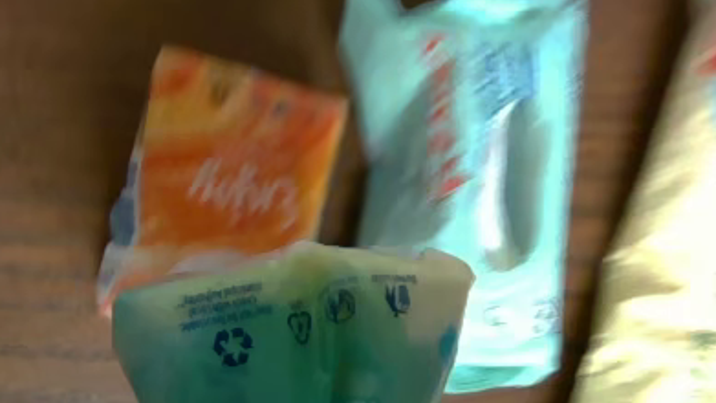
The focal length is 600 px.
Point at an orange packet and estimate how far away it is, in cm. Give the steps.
Pixel: (231, 184)
Edge pixels: (128, 177), (317, 227)
Size in the image = sqrt((317 - 128)^2 + (227 - 177)^2) = 196 px
Physical size: about 5.2 cm
Depth = focal length * physical size / size in the image = 600 * 5.2 / 196 = 15.9 cm
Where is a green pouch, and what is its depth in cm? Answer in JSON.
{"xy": [290, 392], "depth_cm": 7.1}
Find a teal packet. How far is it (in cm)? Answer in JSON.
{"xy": [482, 154], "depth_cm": 15.3}
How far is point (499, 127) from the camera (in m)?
0.15
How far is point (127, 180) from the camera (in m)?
0.16
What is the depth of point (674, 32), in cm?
21.2
